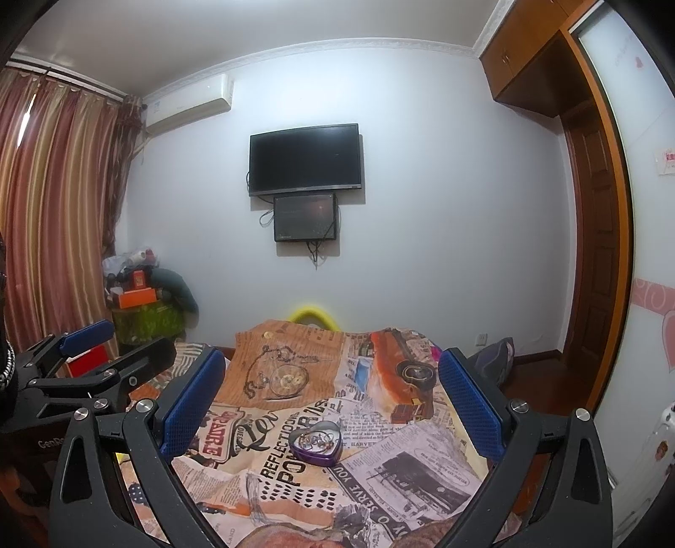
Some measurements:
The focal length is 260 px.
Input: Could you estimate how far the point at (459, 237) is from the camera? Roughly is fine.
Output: Somewhere near 155 cm.
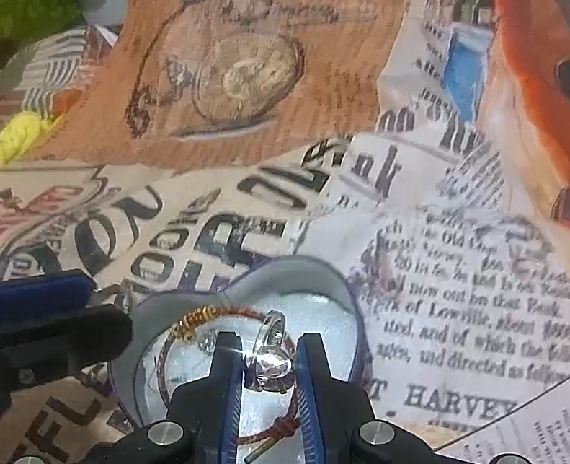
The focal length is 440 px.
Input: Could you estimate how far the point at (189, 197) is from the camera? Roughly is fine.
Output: Somewhere near 28 cm.
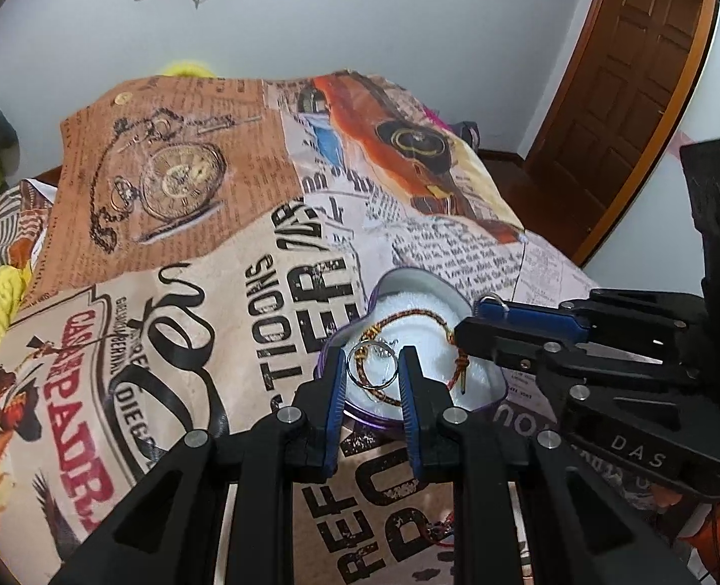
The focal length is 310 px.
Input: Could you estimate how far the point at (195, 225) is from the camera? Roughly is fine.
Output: Somewhere near 33 cm.
